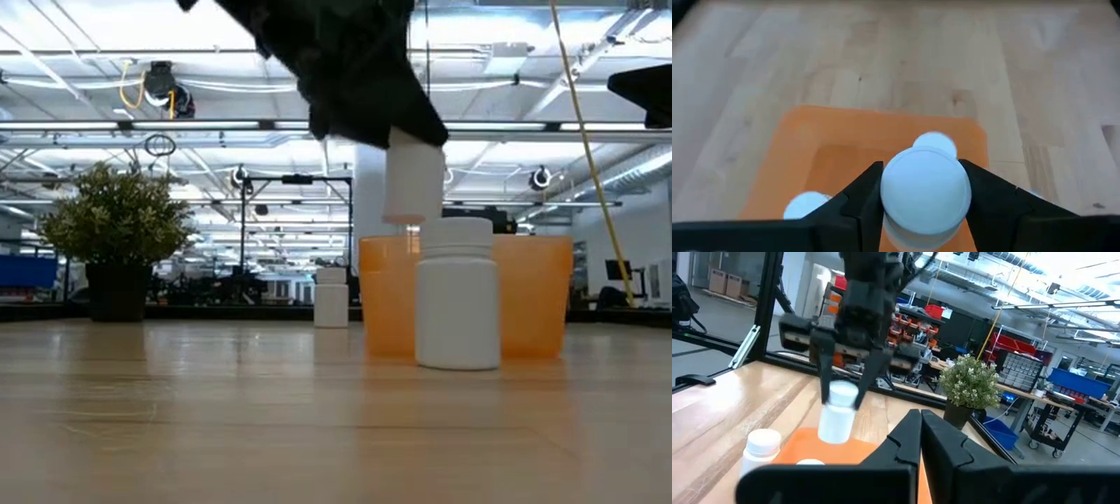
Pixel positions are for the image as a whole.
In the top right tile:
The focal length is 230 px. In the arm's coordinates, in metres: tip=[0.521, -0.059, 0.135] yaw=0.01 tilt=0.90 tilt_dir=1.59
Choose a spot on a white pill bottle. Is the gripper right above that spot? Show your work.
White pill bottle: pixel (925, 190)
Where the gripper would land: (919, 167)
Gap right in the image ≈ 0.001 m
Gap up in the image ≈ -0.016 m
Image right, in the arm's axes = (cos(yaw), sin(yaw)) = (cos(0.01), sin(0.01)) = (1.000, 0.010)
Image up, in the arm's axes = (-sin(yaw), cos(yaw)) = (-0.010, 1.000)
Move = gap right * image right + gap up * image up = 0.001 * (1.000, 0.010) + (-0.016) * (-0.010, 1.000) = (0.001, -0.016) m
Goal = tip + move = (0.521, -0.059) + (0.001, -0.016) = (0.522, -0.075) m
Distance to move = sqrt(0.001^2 + (-0.016)^2) = 0.016 m
Lined up (within 0.02 m)? 0.016 < 0.02, so yes
